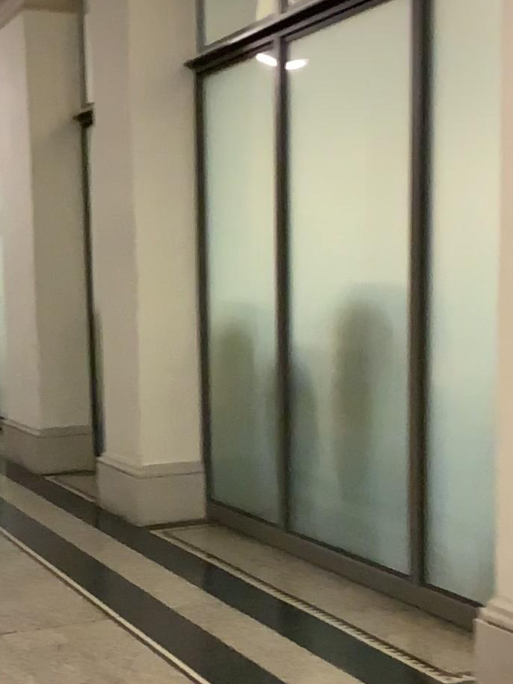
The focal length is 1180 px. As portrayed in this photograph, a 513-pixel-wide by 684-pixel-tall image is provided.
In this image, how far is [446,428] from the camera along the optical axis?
156 inches

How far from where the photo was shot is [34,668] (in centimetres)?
350

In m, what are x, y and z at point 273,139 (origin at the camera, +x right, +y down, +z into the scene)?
(0.07, -0.84, 4.96)

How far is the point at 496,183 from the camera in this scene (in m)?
3.27

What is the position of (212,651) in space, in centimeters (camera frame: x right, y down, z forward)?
(-14, 97, 365)

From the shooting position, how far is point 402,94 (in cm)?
408

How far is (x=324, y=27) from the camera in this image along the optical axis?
4590 mm

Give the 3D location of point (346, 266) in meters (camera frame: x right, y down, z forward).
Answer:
(0.33, -0.28, 4.47)

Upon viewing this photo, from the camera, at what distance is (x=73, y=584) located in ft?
14.5

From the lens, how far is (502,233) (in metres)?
3.09

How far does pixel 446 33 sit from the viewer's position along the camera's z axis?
3880 millimetres

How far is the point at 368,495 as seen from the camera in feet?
14.5
